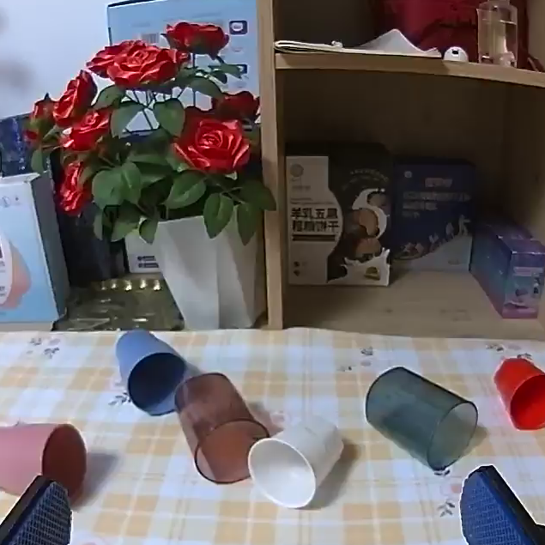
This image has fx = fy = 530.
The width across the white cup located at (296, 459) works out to 5.9 centimeters.
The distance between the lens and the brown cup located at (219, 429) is 43.5 centimeters.
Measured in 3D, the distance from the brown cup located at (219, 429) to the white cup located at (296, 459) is 6.9 centimeters.
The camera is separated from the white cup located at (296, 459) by 43.8 centimeters.
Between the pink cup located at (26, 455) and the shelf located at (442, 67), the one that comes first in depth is the pink cup.
